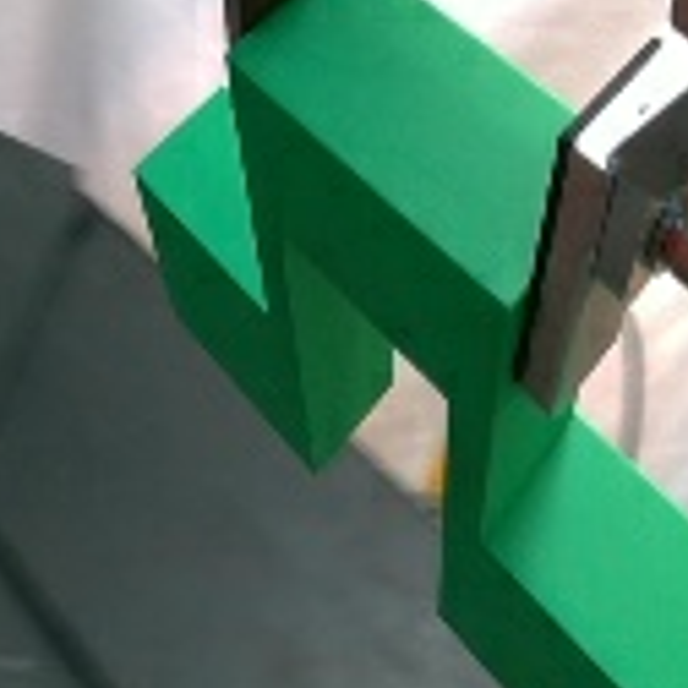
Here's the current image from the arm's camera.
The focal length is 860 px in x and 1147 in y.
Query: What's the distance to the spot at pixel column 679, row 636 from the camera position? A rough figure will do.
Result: 6in
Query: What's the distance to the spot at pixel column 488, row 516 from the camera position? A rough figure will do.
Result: 6in
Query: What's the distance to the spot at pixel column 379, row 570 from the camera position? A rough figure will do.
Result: 21in
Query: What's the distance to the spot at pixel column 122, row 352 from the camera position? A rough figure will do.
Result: 25in
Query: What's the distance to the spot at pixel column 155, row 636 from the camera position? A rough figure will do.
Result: 20in
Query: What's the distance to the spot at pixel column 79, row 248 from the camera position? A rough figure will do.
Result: 27in
